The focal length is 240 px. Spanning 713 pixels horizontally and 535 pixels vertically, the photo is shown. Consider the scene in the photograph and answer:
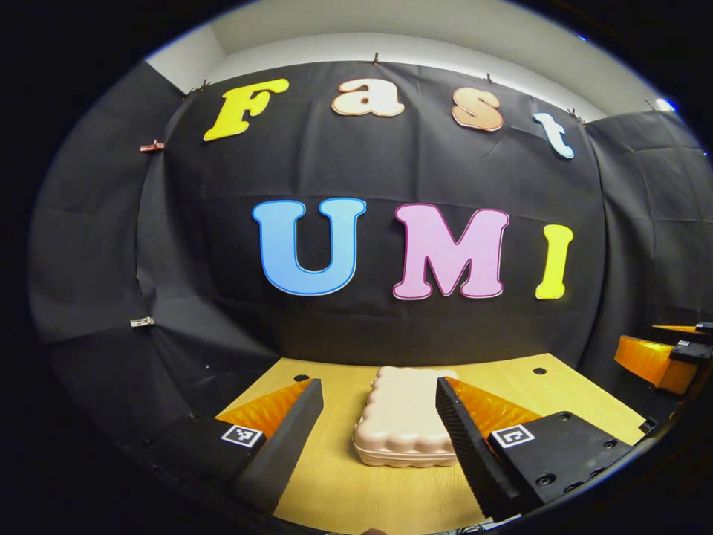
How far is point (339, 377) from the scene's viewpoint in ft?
2.39

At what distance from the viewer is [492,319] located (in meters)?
0.67

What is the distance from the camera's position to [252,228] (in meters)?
0.66

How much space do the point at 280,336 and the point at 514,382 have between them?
0.85m

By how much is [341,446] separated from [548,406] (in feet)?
2.12

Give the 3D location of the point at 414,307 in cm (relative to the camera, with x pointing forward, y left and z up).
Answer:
(69.8, -17.4, -13.8)

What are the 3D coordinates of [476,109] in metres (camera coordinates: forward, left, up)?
(0.561, -0.387, 0.619)

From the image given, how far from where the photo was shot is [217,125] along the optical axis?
0.57 m

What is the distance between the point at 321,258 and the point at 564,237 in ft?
2.75

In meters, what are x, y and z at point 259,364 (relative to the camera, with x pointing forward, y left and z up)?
(0.816, 0.393, -0.429)

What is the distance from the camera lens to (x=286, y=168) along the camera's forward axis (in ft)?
2.02

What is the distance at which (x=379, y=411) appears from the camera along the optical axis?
0.42 m

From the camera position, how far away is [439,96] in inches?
21.96

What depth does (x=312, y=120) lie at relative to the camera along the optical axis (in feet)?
1.91

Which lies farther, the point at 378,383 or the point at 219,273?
the point at 219,273

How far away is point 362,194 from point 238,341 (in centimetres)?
72.1

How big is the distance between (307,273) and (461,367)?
0.65m

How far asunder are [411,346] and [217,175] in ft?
2.98

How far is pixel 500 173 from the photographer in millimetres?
594
